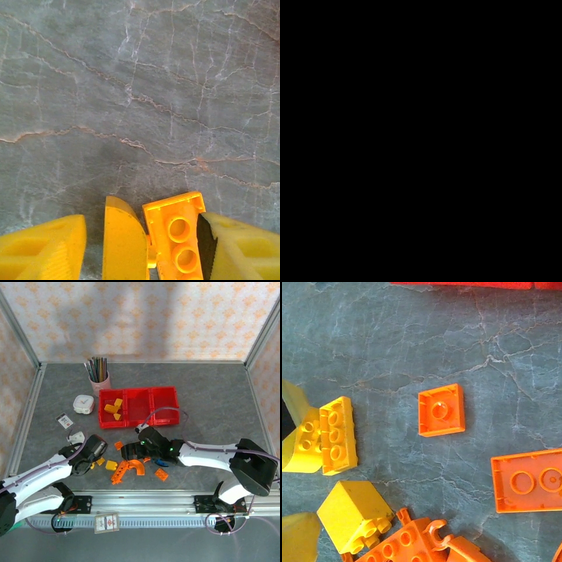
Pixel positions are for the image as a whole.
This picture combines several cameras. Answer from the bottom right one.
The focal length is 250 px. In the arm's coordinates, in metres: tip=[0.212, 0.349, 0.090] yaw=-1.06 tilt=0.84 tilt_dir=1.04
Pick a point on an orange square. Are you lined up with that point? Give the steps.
Orange square: at (441, 408)
Where the gripper would land, going straight down: (498, 513)
Gap right in the picture ≈ -0.038 m
Gap up in the picture ≈ 0.069 m
Picture right, in the arm's axes = (cos(yaw), sin(yaw)) = (cos(-1.06), sin(-1.06)) = (0.489, -0.872)
Picture up, in the arm's axes = (-sin(yaw), cos(yaw)) = (0.872, 0.489)
Move = gap right × picture right + gap up × picture up = -0.038 × (0.489, -0.872) + 0.069 × (0.872, 0.489) = (0.042, 0.067) m
Target = tip + move = (0.212, 0.349) + (0.042, 0.067) = (0.254, 0.416) m
Distance to move = √(0.042² + 0.067²) = 0.079 m
Lined up (within 0.02 m)? 0.079 ≥ 0.02, so no
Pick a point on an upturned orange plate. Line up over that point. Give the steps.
Upturned orange plate: at (558, 477)
Where the gripper would land, going straight down: (498, 513)
Gap right in the picture ≈ 0.033 m
Gap up in the picture ≈ 0.019 m
Picture right, in the arm's axes = (cos(yaw), sin(yaw)) = (cos(-1.06), sin(-1.06)) = (0.489, -0.872)
Picture up, in the arm's axes = (-sin(yaw), cos(yaw)) = (0.872, 0.489)
Move = gap right × picture right + gap up × picture up = 0.033 × (0.489, -0.872) + 0.019 × (0.872, 0.489) = (0.033, -0.019) m
Target = tip + move = (0.212, 0.349) + (0.033, -0.019) = (0.245, 0.330) m
Distance to move = √(0.033² + (-0.019)²) = 0.038 m
Lined up to begin with (within 0.02 m)? 0.038 ≥ 0.02, so no
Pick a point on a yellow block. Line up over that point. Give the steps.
Yellow block: at (357, 516)
Where the gripper would land, going straight down: (498, 513)
Gap right in the picture ≈ -0.089 m
Gap up in the picture ≈ -0.004 m
Picture right, in the arm's axes = (cos(yaw), sin(yaw)) = (cos(-1.06), sin(-1.06)) = (0.489, -0.872)
Picture up, in the arm's axes = (-sin(yaw), cos(yaw)) = (0.872, 0.489)
Move = gap right × picture right + gap up × picture up = -0.089 × (0.489, -0.872) + (-0.004) × (0.872, 0.489) = (-0.047, 0.076) m
Target = tip + move = (0.212, 0.349) + (-0.047, 0.076) = (0.165, 0.425) m
Distance to move = √((-0.047)² + 0.076²) = 0.089 m
Lined up to begin with (within 0.02 m)? 0.089 ≥ 0.02, so no
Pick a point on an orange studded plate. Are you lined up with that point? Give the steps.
Orange studded plate: at (389, 556)
Where the gripper would land, going straight down: (498, 513)
Gap right in the picture ≈ -0.069 m
Gap up in the picture ≈ -0.028 m
Picture right, in the arm's axes = (cos(yaw), sin(yaw)) = (cos(-1.06), sin(-1.06)) = (0.489, -0.872)
Picture up, in the arm's axes = (-sin(yaw), cos(yaw)) = (0.872, 0.489)
Move = gap right × picture right + gap up × picture up = -0.069 × (0.489, -0.872) + (-0.028) × (0.872, 0.489) = (-0.058, 0.046) m
Target = tip + move = (0.212, 0.349) + (-0.058, 0.046) = (0.154, 0.395) m
Distance to move = √((-0.058)² + 0.046²) = 0.074 m
Lined up (within 0.02 m)? 0.074 ≥ 0.02, so no
